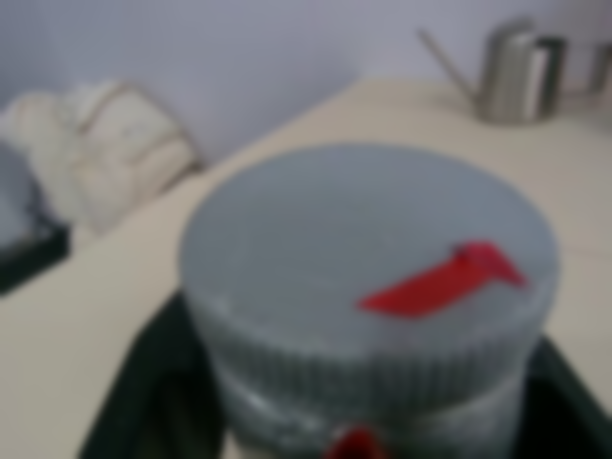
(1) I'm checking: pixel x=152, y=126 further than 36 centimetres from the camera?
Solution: yes
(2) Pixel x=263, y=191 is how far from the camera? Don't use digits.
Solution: seven centimetres
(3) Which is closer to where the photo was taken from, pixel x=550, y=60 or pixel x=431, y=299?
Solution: pixel x=431, y=299
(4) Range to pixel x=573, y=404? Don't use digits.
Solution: six centimetres
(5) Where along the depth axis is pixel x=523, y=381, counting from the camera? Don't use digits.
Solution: six centimetres
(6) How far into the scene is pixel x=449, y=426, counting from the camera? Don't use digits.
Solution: six centimetres
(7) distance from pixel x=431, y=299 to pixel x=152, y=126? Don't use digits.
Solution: ninety-one centimetres
